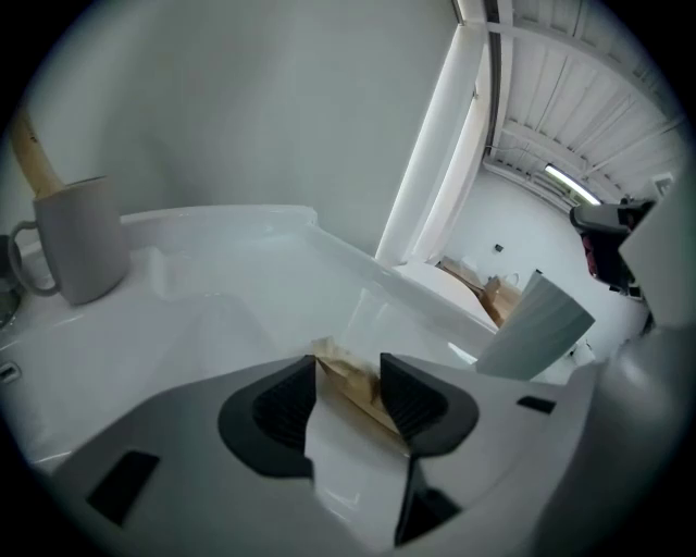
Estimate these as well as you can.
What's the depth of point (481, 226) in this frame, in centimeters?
286.6 centimeters.
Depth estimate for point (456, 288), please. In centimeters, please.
109.2 centimeters.
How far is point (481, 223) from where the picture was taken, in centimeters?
285.0 centimeters.
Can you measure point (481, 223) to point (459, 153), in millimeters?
2268 millimeters.
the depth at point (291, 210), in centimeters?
29.3 centimeters.
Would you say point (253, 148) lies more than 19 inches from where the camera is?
No.
